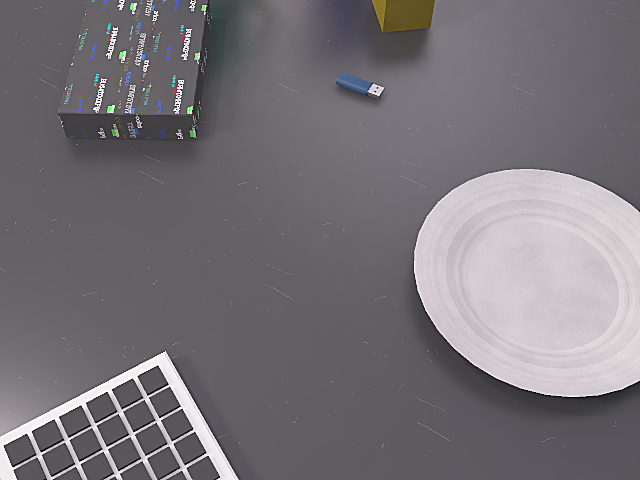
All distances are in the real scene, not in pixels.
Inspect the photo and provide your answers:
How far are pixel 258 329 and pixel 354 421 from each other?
10.0 centimetres

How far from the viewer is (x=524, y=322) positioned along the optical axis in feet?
1.92

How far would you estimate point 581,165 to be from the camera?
2.236ft

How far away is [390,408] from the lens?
549mm

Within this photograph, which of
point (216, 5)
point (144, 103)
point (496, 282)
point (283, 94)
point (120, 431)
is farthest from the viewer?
point (216, 5)

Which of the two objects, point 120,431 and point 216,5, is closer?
point 120,431

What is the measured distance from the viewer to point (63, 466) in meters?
0.50

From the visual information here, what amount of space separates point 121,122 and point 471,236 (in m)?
0.31

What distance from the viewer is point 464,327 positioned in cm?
57.2

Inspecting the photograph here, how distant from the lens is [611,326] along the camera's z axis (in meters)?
0.58

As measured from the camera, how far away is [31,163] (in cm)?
67.2

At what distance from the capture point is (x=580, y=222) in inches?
25.03

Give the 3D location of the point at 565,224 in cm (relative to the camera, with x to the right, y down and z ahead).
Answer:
(20.0, -1.3, 63.7)

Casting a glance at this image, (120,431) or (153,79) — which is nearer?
(120,431)

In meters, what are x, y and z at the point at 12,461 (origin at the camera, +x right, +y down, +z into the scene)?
(-0.199, 0.143, 0.505)

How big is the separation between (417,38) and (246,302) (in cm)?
34.0

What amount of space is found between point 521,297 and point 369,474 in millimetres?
182
